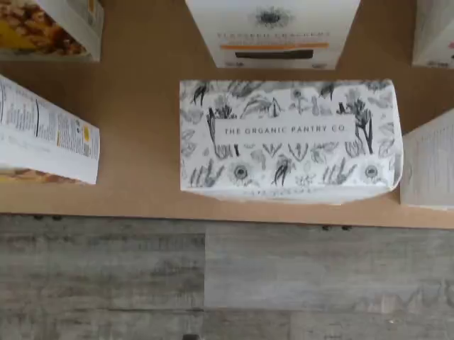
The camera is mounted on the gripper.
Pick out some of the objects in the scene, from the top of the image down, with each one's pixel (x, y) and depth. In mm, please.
1. cereal box: [47, 30]; 369 mm
2. plain white box: [434, 32]; 356 mm
3. plain white box: [305, 34]; 345 mm
4. cereal box: [40, 141]; 324 mm
5. white patterned box: [336, 142]; 231 mm

